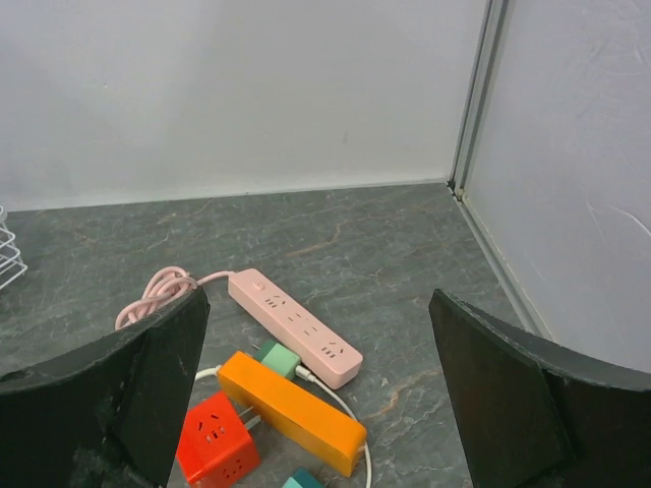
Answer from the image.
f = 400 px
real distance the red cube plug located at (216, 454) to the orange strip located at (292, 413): 7.3 cm
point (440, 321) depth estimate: 13.8 cm
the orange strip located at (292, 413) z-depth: 36.4 cm
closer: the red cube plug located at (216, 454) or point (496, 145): The red cube plug located at (216, 454)
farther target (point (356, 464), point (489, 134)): Point (489, 134)
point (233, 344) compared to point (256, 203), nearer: Point (233, 344)
